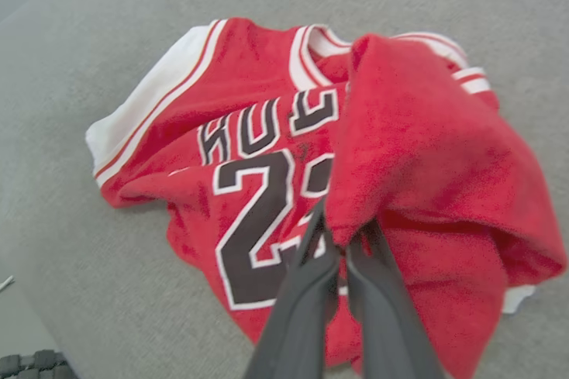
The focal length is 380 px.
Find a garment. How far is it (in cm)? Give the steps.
Position in the image: (274, 118)
Opposite edges: (226, 309), (466, 58)
Size in the image = √((466 − 226)² + (309 − 58)²) = 347 px
Physical size ≈ 18.7 cm
Distance = focal length × physical size / size in the image = 380 × 18.7 / 347 = 20.5 cm
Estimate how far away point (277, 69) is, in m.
0.274
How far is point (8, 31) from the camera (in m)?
0.432
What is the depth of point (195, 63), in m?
0.293
